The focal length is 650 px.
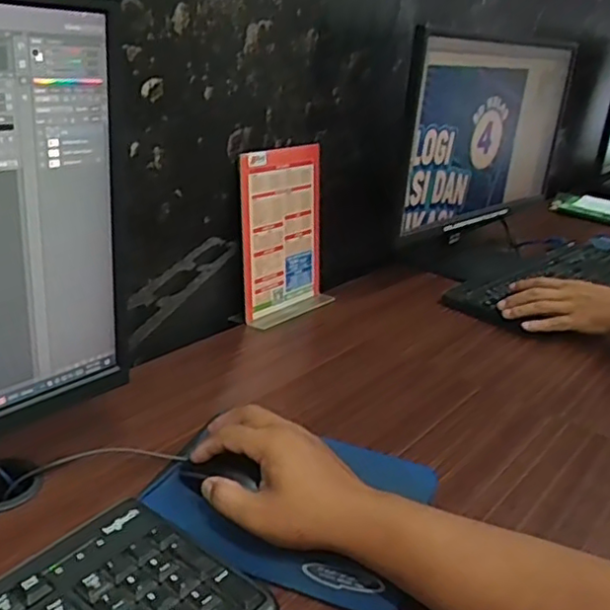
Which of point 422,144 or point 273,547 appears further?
point 422,144

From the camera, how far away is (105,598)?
40.0cm

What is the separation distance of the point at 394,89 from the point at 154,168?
1.262ft

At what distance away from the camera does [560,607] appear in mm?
369

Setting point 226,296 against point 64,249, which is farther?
point 226,296

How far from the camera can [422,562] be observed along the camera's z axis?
1.357 ft

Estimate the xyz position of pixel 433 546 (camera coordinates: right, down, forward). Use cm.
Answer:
(8.1, 15.3, 41.2)

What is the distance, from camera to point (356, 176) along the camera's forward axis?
3.104ft

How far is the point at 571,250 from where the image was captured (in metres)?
1.18

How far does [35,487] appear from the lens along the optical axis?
518 millimetres

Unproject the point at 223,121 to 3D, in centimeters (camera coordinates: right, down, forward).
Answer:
(-9.1, -20.5, 72.8)

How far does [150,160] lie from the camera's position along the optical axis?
663 millimetres

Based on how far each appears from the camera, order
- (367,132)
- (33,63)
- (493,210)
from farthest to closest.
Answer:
(493,210), (367,132), (33,63)

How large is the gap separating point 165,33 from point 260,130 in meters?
0.18

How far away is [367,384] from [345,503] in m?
0.34

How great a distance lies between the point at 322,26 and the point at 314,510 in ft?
1.96

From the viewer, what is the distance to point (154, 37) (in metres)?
0.62

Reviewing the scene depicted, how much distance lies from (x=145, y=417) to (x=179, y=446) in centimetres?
5.4

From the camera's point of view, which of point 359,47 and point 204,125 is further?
point 359,47

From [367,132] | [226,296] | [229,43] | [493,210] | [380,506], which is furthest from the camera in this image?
[493,210]

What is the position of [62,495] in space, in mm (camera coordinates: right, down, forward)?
(-193, 153, 520)

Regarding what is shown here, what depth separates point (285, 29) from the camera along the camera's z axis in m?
0.75

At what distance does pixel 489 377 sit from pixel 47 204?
0.68 metres
